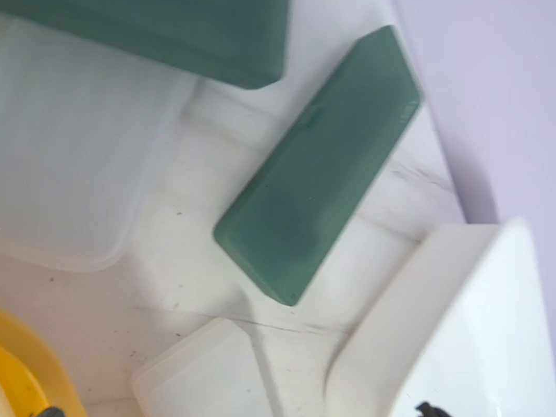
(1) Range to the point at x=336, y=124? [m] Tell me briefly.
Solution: The depth of the point at x=336, y=124 is 0.24 meters.
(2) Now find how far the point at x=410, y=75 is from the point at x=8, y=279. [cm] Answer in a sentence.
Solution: From the point at x=8, y=279 to the point at x=410, y=75 it is 29 centimeters.
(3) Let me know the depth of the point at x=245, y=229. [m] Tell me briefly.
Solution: The point at x=245, y=229 is at a depth of 0.20 meters.
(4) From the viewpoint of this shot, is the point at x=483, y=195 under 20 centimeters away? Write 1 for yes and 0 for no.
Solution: 0
